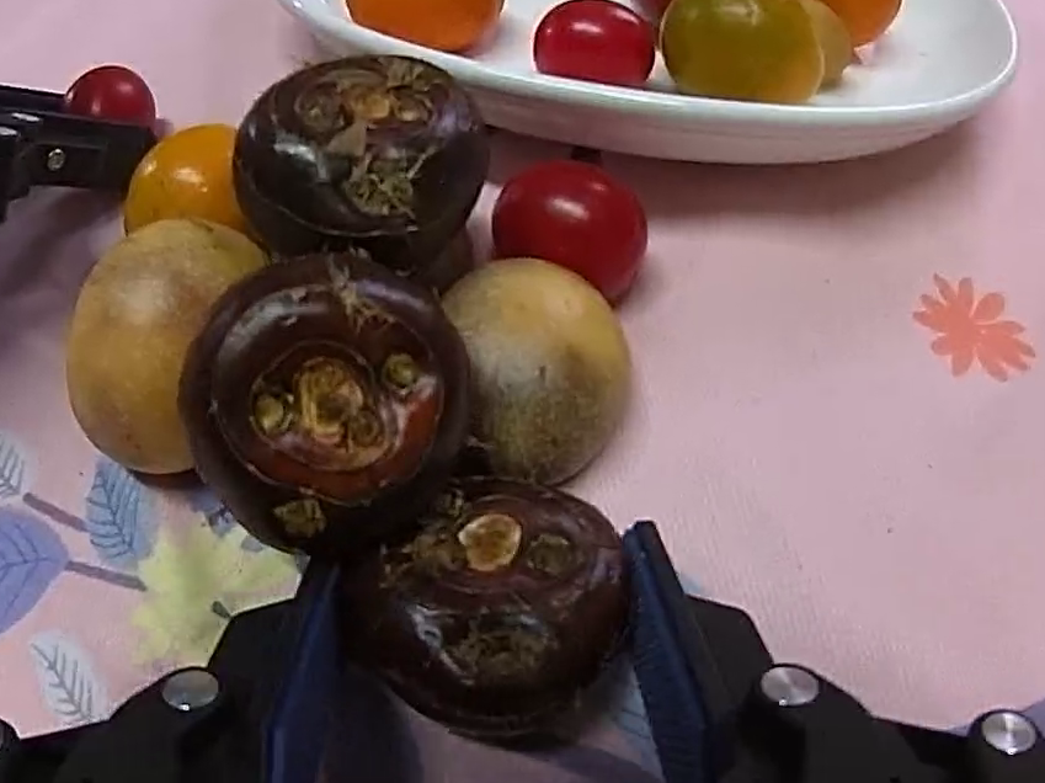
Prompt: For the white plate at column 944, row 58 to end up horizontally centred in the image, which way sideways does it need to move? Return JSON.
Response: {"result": "left"}

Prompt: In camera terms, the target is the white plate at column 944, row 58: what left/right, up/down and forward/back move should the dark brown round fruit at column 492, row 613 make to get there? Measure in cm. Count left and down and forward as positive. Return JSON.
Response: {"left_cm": -15.1, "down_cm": -13.4, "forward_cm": 10.9}

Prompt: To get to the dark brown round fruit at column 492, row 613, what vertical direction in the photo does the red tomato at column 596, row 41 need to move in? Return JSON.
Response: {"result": "down"}

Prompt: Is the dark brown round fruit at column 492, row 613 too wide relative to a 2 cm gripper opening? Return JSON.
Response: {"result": true}

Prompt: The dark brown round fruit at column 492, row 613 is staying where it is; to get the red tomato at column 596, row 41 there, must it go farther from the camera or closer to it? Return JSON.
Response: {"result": "closer"}

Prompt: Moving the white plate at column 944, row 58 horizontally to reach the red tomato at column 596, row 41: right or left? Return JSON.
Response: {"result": "left"}

